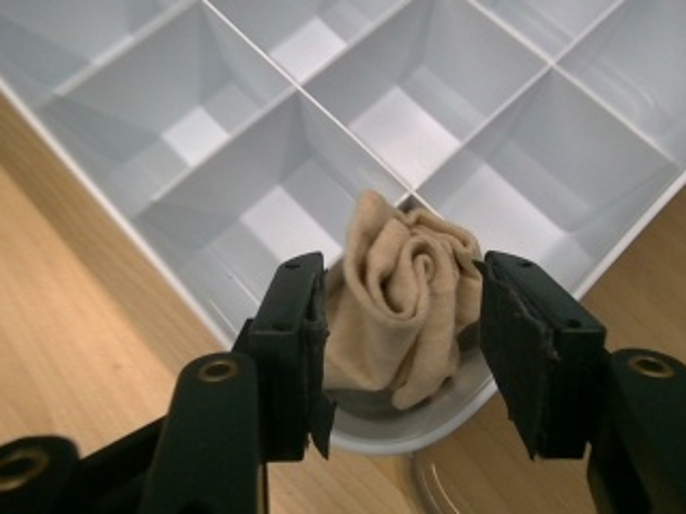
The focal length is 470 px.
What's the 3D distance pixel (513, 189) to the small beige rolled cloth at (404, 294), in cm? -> Just about 12 cm.
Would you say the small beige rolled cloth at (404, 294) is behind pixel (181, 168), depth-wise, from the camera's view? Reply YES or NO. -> NO.
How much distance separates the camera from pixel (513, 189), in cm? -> The camera is 22 cm from pixel (513, 189).
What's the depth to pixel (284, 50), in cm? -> The depth is 25 cm.
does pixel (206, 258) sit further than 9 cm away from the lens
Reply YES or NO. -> YES.
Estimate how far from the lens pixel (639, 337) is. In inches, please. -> Somewhere near 8 in.
